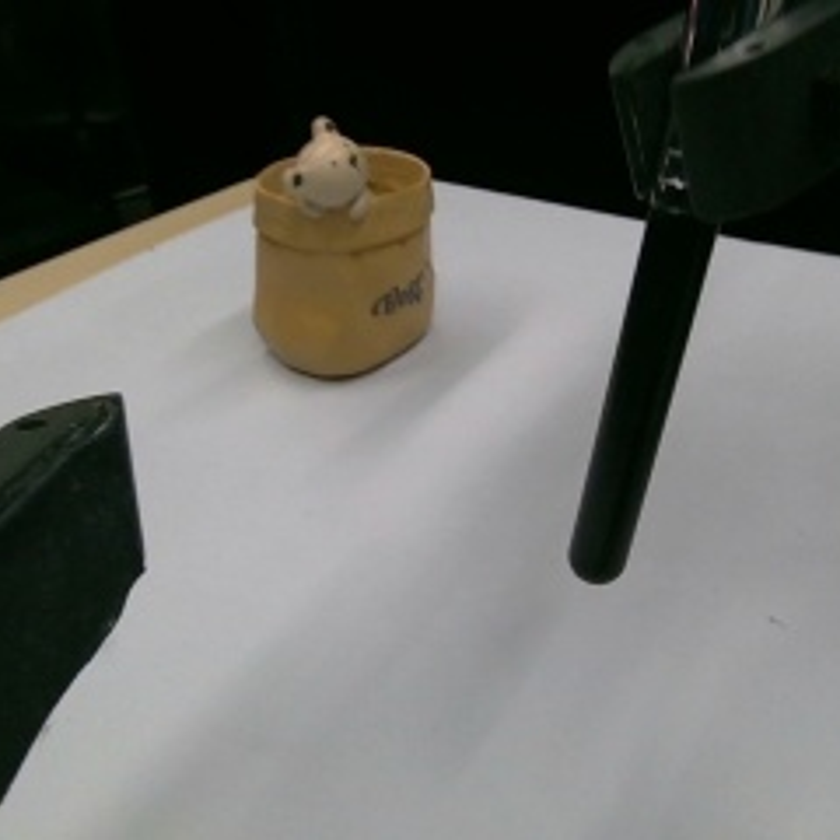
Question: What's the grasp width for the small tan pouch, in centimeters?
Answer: 7.4 cm.

